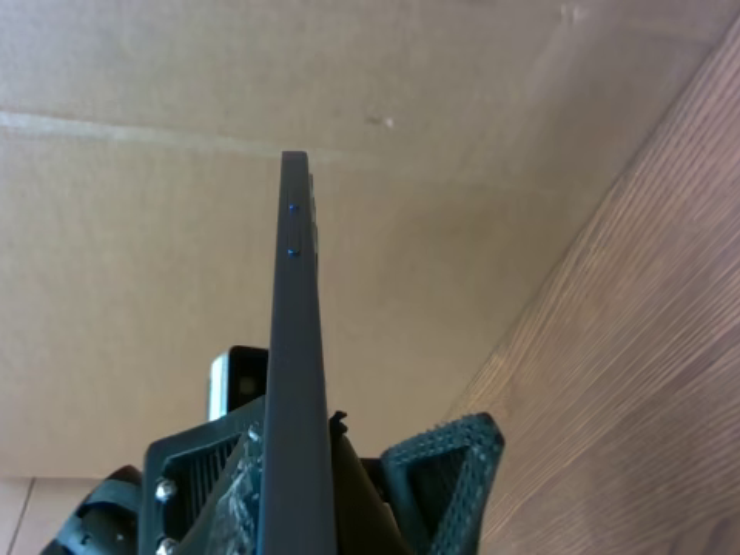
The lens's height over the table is thirty-five centimetres.
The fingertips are thirty-three centimetres off the table.
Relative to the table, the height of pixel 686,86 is zero centimetres.
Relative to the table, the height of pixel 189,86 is thirty-eight centimetres.
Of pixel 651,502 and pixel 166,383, pixel 166,383 is higher.
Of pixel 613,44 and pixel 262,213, pixel 613,44 is lower.
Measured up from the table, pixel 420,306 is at thirteen centimetres.
